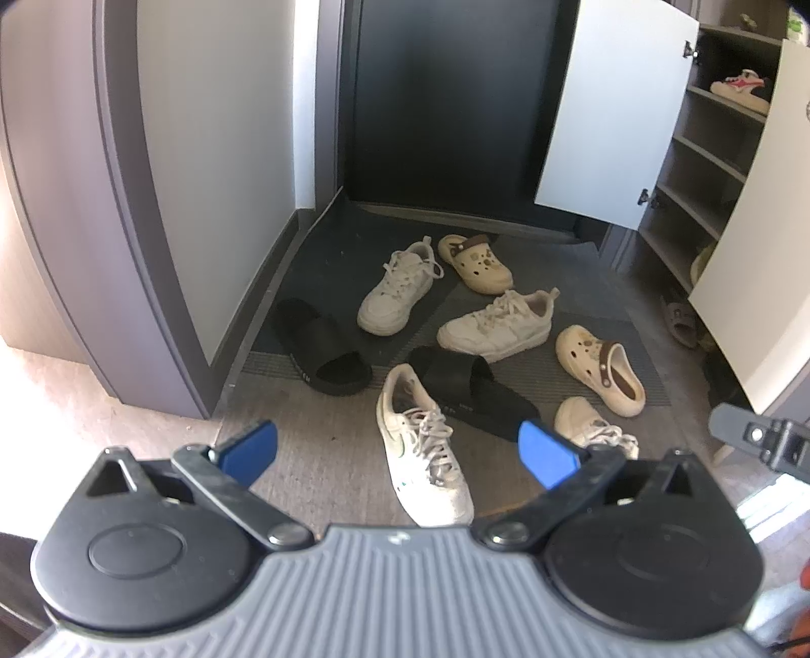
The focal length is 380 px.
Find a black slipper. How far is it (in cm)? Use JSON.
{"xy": [327, 362], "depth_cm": 67.9}
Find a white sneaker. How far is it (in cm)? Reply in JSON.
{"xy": [429, 483], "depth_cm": 51.2}
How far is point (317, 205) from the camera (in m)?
1.08
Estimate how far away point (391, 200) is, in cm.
125.0
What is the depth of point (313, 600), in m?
0.04
